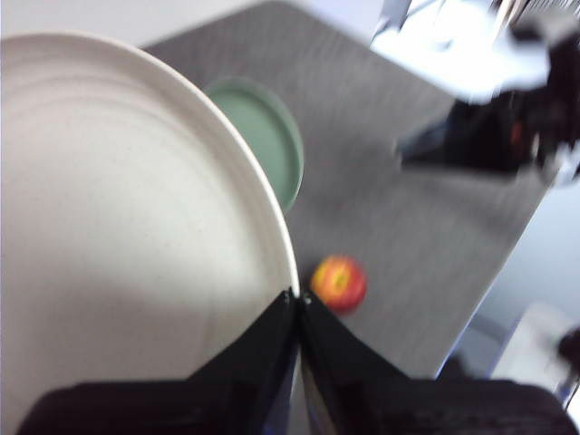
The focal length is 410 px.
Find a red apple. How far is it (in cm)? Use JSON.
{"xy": [339, 283], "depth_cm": 49.4}
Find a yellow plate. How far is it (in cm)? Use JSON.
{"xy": [118, 227], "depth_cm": 16.4}
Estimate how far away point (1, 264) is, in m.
0.175
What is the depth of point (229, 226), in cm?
15.5
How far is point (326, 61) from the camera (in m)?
0.891
